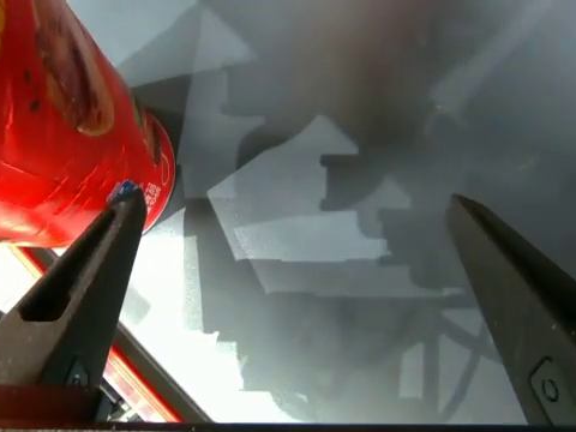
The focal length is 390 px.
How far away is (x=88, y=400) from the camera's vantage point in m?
0.059

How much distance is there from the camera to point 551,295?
0.084 m

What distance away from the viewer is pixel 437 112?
182 mm

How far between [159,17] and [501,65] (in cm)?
16.5

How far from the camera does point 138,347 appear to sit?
161 millimetres

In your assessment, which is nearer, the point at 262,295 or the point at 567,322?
the point at 567,322

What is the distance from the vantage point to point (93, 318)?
82 mm

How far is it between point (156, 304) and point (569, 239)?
0.597 feet

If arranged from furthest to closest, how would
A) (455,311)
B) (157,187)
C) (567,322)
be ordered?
(455,311), (157,187), (567,322)

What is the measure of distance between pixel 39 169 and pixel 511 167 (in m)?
0.184

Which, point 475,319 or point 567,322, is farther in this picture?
point 475,319

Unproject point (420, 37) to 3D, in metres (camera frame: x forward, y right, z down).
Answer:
(0.187, 0.063, -0.085)

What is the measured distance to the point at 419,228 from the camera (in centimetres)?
17.3

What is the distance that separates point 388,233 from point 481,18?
0.379 ft

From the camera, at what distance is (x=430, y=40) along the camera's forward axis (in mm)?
187

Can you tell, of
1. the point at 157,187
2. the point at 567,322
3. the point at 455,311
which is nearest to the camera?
the point at 567,322

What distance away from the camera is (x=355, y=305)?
0.548ft

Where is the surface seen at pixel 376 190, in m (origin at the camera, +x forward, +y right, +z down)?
(0.175, 0.039, -0.011)

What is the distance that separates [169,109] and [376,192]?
0.101 m

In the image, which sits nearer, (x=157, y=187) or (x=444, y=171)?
(x=157, y=187)

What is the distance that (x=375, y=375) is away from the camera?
0.163m

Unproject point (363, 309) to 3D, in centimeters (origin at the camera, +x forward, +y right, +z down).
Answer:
(16.7, 3.1, 3.9)
